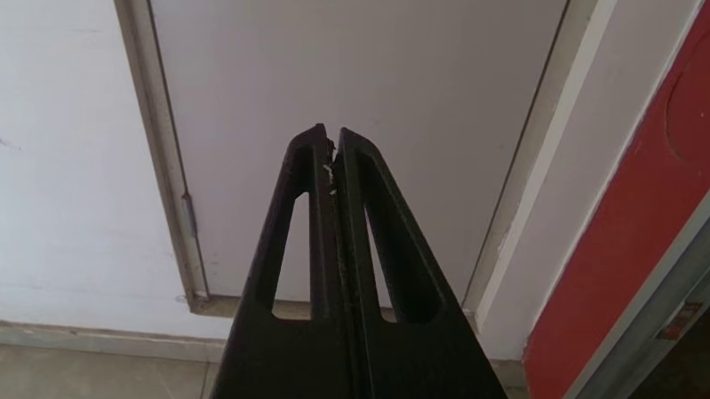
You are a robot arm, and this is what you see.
Taking depth into account, what's the distance between the spot at pixel <494, 337> and the spot at pixel <443, 230>? In cm, please.
28.6 centimetres
Taking depth into account, what's the distance between the spot at pixel <582, 259> and the spot at pixel <511, 57>? In cm, please.
34.4 centimetres
Taking depth into account, what's the distance between the spot at pixel <413, 31> and the spot at pixel <645, 43>? In cm, please.
26.1 centimetres
